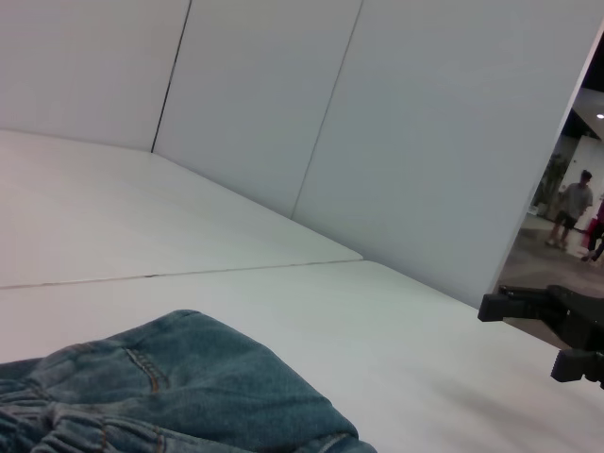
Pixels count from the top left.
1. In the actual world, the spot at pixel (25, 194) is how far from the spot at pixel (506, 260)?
67.7 cm
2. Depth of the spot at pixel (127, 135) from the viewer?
120.7 cm
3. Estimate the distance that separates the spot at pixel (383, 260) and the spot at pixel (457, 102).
28.1 cm
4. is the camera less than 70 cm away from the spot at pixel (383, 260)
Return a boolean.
false
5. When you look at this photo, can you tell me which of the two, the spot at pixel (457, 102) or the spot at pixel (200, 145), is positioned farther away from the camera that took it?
the spot at pixel (200, 145)
